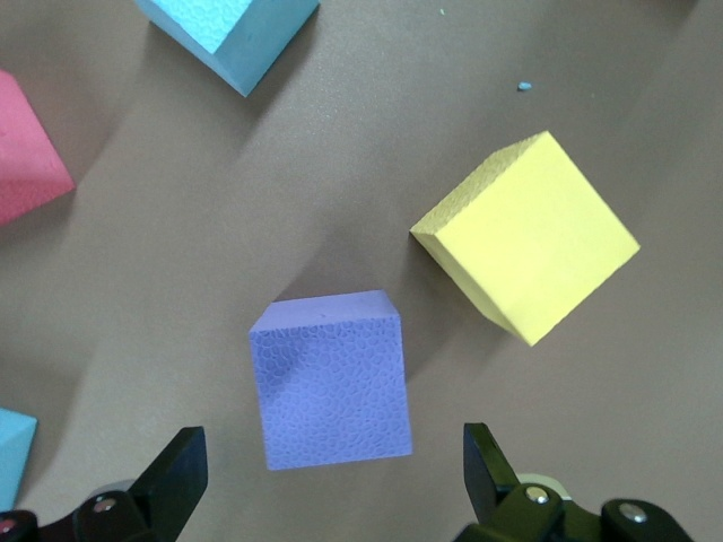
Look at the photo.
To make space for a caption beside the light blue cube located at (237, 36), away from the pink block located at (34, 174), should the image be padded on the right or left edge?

right

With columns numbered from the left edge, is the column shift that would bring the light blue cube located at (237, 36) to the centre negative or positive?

positive

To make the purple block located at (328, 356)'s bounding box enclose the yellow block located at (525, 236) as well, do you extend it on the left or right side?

right

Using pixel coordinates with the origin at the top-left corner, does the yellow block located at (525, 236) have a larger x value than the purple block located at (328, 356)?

yes

